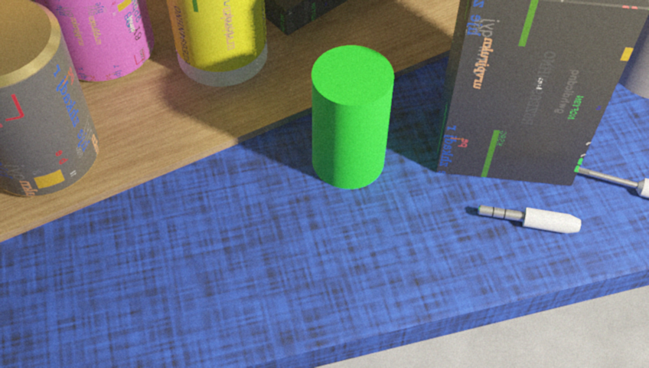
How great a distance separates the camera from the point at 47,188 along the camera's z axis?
51.1cm

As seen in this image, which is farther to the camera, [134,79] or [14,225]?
[134,79]

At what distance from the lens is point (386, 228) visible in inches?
20.36

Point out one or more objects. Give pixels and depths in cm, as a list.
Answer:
- cylinder (350, 115): 47.4 cm

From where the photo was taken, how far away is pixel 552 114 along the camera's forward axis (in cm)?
48.3

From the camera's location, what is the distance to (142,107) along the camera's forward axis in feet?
1.86

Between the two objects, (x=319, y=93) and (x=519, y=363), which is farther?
(x=519, y=363)

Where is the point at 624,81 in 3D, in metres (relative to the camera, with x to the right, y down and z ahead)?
(0.222, -0.075, 0.588)

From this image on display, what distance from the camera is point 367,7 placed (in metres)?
0.63

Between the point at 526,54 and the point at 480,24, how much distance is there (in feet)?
0.11

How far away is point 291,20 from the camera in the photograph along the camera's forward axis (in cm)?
60.0

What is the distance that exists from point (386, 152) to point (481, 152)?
68 mm

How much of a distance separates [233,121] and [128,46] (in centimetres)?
9.2

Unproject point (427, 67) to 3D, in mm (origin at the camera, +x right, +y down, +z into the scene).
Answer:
(78, -88, 601)

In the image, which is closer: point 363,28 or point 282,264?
point 282,264

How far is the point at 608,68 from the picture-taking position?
0.45 metres

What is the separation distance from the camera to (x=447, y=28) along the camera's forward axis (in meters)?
0.62

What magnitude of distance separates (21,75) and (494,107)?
0.27m
